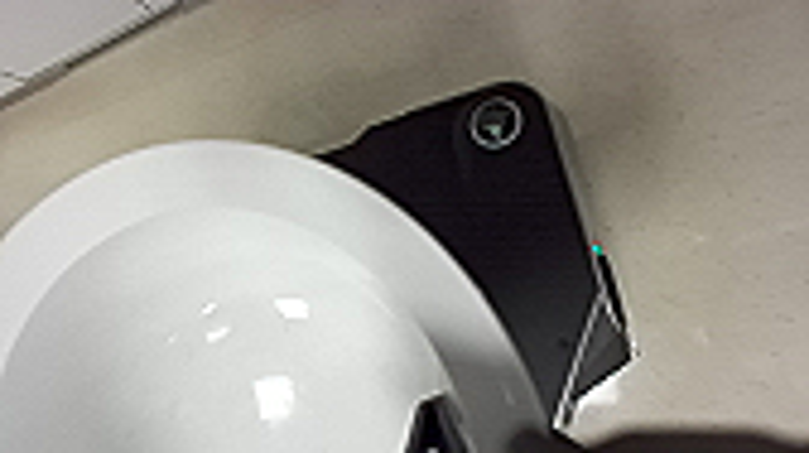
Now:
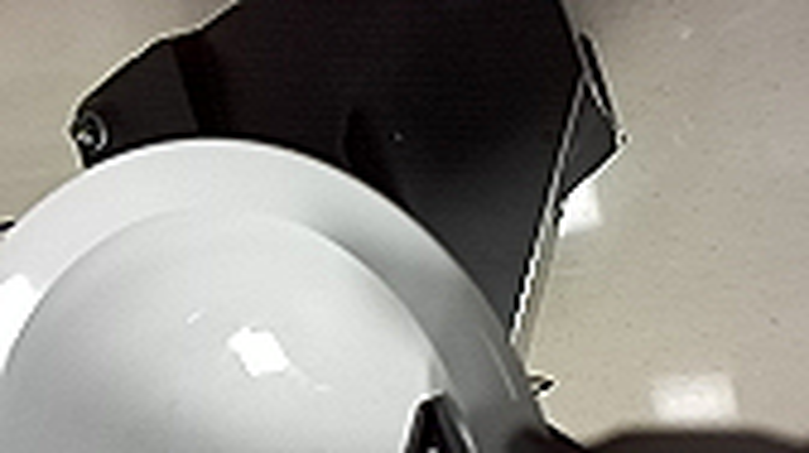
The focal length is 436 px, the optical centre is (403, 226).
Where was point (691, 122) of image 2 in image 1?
[706, 337]
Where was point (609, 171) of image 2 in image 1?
[623, 370]
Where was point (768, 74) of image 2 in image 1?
[780, 304]
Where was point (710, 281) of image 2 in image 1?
out of view
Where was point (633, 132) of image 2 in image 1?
[648, 336]
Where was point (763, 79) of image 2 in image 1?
[776, 308]
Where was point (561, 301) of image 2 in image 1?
out of view
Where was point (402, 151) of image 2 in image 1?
hidden
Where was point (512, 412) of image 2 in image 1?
on the gripper
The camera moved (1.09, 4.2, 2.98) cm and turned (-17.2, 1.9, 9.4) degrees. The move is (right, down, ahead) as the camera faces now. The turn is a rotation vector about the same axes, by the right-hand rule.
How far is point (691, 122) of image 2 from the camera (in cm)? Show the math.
Same point in image 1: (706, 337)
Lens distortion: small
Corrected for the turn = (706, 337) rotated by (17.2, -1.9, -9.4) degrees = (684, 156)
Parallax in y = 156 - 122 = 34 px
Pixels from centre = 156 - 226 = -70 px
Depth = (focal length · move down - pixels from centre · move ahead) / parallax = (436 · 4.2 - (-70) · 2.98) / 34 = (1831.2 - (-208.6)) / 34 = 2039.8 / 34 = 60.0 cm
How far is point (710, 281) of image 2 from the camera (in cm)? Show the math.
Same point in image 1: out of view, so can't triangulate
Estimated depth ≈ 63.8 cm
